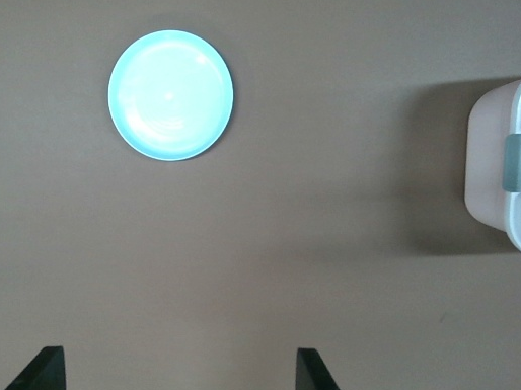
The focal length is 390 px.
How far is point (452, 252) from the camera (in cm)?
60.2
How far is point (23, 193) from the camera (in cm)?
63.4
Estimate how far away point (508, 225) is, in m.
0.454
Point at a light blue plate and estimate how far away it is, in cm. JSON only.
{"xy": [171, 86], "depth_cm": 58.4}
